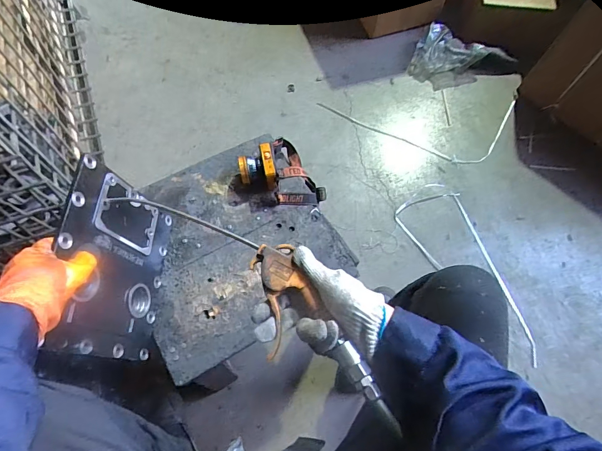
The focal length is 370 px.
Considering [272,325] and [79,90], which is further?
[79,90]

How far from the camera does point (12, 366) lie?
11.86 inches

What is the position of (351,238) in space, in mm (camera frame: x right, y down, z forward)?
(139, 36, 1005)

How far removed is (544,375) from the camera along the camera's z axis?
819 mm

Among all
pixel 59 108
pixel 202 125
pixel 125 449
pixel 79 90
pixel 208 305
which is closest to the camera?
pixel 125 449

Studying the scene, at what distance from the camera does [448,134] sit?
1.16m

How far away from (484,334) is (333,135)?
2.647 feet

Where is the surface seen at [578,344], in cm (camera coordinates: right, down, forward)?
(62.2, 26.6, 82.1)

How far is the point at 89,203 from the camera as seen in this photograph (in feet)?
1.60

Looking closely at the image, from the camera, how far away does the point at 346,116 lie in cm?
116.3

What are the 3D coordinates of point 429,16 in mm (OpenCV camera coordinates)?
(452, -735, 1289)

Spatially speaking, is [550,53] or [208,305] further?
[550,53]

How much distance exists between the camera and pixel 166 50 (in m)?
1.25

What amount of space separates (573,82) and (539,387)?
95.5cm

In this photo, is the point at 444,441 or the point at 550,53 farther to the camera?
the point at 550,53

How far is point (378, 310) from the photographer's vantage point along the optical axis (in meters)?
0.38

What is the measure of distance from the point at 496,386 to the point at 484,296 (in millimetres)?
140

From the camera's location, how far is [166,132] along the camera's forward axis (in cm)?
111.9

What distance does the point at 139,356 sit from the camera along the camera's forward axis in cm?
55.4

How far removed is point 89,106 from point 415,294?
93.3cm

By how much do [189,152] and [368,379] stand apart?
2.962 feet

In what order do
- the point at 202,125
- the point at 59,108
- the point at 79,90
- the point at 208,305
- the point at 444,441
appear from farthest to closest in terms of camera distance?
the point at 202,125 > the point at 79,90 > the point at 59,108 > the point at 208,305 > the point at 444,441

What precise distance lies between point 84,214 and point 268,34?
1046mm
